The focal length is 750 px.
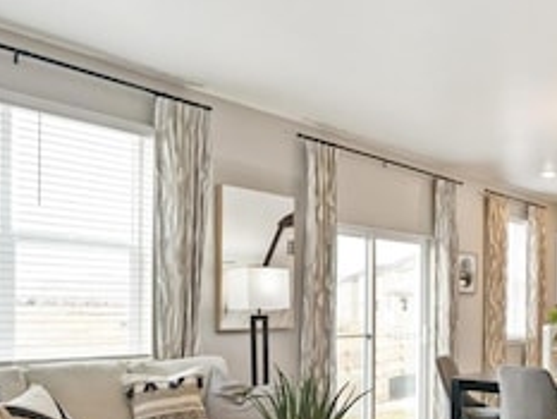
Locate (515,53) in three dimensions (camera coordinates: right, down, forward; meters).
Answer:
(1.32, -0.84, 4.29)

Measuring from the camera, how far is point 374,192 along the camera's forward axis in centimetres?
666

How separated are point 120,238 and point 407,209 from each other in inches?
126

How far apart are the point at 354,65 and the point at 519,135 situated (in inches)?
83.9

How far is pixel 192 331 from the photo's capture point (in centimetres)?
474

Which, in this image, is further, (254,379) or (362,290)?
(362,290)

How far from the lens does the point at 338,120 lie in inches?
234

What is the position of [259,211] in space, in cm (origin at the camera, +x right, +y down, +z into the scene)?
(-13, 4, 543)

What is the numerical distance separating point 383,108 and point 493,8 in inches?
75.3

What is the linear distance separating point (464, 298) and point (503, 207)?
1.24m

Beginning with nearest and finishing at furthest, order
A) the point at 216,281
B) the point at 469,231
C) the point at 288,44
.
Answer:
the point at 288,44
the point at 216,281
the point at 469,231

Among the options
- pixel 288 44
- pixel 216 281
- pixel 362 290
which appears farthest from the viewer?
pixel 362 290

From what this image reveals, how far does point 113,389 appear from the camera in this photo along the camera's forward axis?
3983 mm

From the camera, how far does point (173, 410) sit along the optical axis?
388 cm

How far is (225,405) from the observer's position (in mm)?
4087

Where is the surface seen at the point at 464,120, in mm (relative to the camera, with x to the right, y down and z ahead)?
(1410, -639, 5755)

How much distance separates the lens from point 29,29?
4195 mm

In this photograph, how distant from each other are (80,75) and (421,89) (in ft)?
7.04

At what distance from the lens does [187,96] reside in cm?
511

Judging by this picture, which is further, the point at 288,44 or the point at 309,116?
the point at 309,116

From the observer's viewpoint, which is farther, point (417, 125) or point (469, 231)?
point (469, 231)

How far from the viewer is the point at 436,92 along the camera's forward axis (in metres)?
5.07

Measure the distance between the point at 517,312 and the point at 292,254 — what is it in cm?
425
